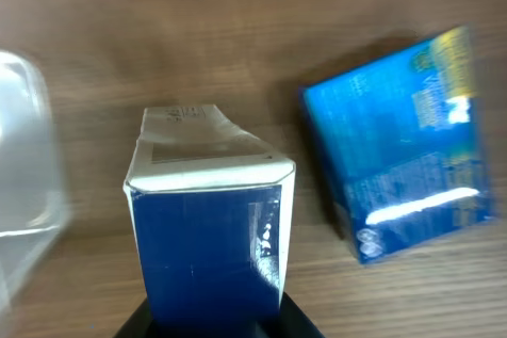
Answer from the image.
Could a parallel gripper set to 4.1 cm close around the blue box seen at <390, 111>? Answer yes or no. -> no
